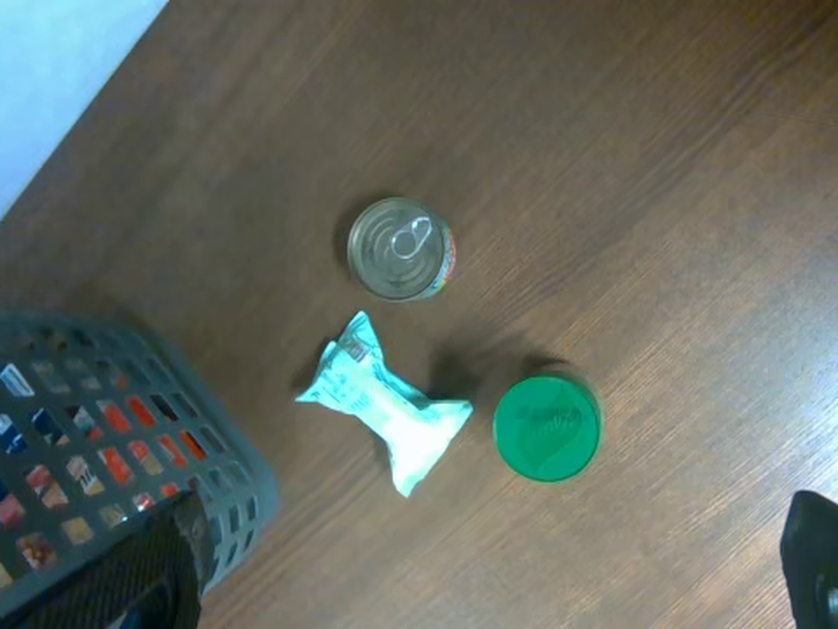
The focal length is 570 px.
The green-lidded jar seen at (549,409) on the left side of the tool? (Y/N)

N

How far should the end effector advance along its axis to be level with the green-lidded jar seen at (549,409)?

218mm

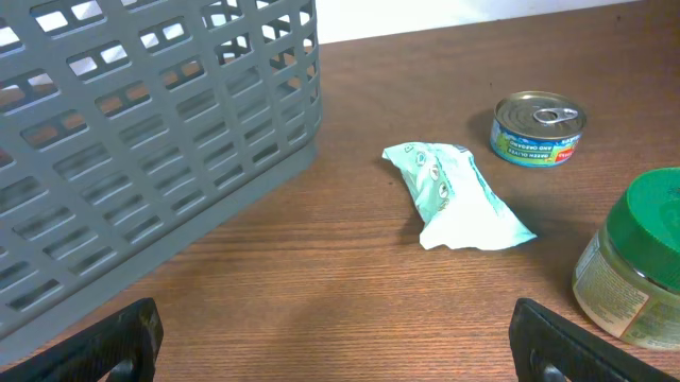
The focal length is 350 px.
The basket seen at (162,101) on the left side of the tool? (Y/N)

Y

How far should the end effector advance along its axis to be level with the basket?

139mm

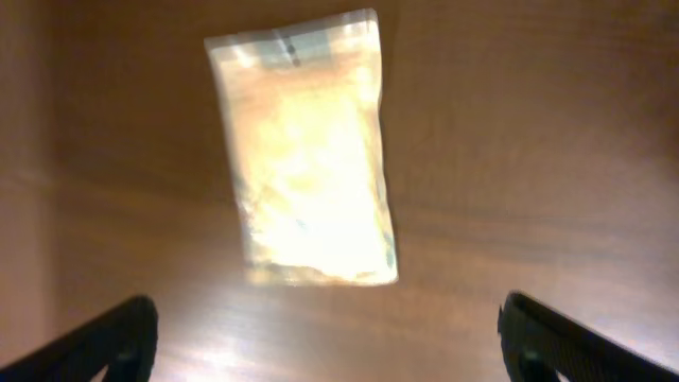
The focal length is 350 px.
The pale pouch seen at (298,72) on the left side of the tool? (Y/N)

Y

How far should the end effector advance along its axis to be level with the pale pouch?

240mm

